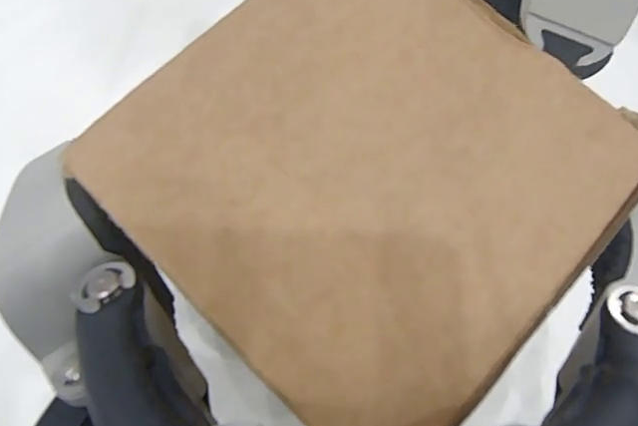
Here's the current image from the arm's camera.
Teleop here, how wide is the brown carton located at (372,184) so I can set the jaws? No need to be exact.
78 mm.
